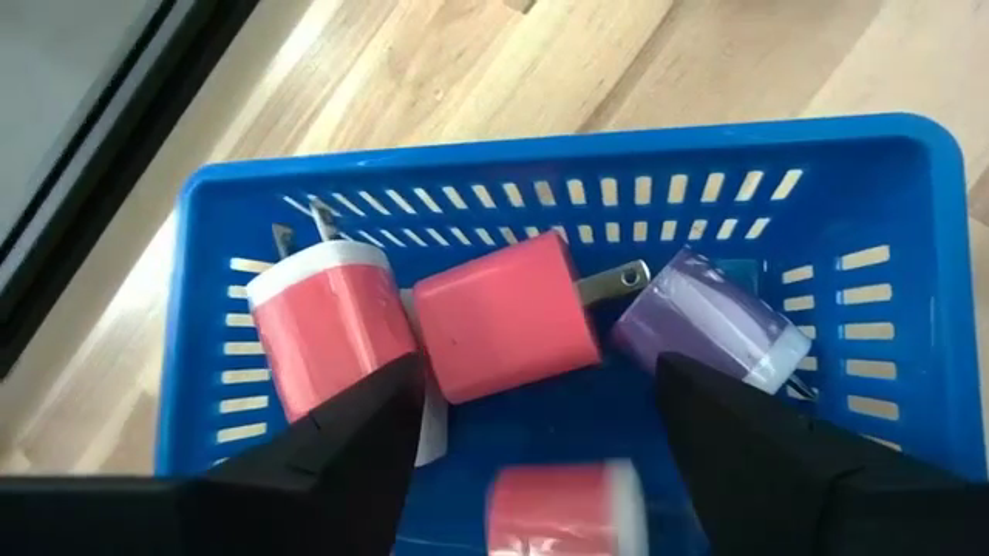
Which one's closer to my fingers, the pink charger block @ <502, 315> or the blue basket @ <866, 184>?
Options: the pink charger block | the blue basket
the pink charger block
Left or right of the gripper: the purple block @ <711, 323>?
Options: left | right
right
